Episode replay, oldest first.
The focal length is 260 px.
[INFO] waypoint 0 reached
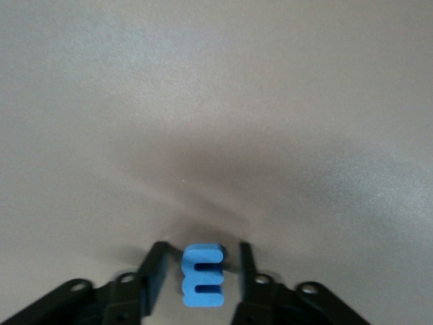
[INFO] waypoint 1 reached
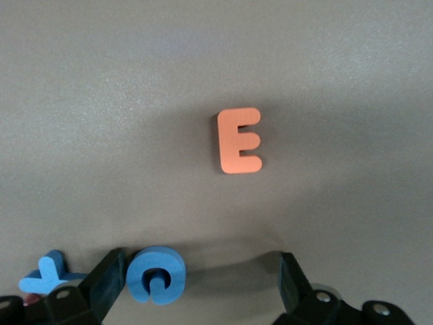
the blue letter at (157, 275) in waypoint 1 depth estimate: 5.6 inches
